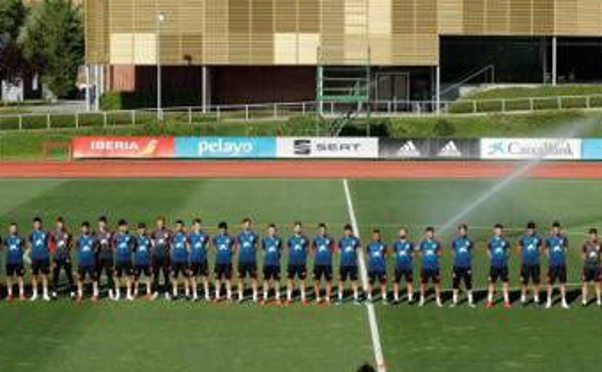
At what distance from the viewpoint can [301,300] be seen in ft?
103

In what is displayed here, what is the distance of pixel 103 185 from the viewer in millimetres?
54588

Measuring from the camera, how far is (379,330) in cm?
2828

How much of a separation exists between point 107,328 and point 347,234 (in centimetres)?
525

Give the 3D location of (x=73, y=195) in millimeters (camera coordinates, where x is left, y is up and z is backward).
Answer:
(6568, -280, -51069)

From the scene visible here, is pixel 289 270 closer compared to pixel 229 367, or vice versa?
pixel 229 367

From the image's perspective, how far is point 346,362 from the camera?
83.9 feet

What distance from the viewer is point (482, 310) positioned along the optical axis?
99.1 feet

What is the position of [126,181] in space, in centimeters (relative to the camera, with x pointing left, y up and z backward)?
(550, 14, -5579)

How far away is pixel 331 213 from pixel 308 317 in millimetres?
16598

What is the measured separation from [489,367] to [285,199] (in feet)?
83.0

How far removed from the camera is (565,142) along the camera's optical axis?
64428 mm

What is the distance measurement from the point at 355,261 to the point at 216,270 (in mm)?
2472

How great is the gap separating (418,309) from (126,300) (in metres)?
5.20

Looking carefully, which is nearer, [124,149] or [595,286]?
[595,286]

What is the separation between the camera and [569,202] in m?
48.6

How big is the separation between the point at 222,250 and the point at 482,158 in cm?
3361

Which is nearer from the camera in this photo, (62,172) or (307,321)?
(307,321)

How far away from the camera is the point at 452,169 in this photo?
60.9 meters

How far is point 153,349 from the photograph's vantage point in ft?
86.9

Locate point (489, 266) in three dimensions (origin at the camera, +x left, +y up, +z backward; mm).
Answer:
(-3584, -1532, -33721)

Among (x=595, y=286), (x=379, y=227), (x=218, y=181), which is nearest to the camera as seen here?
(x=595, y=286)

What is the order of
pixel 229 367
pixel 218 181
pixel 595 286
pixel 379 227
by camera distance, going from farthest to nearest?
pixel 218 181, pixel 379 227, pixel 595 286, pixel 229 367
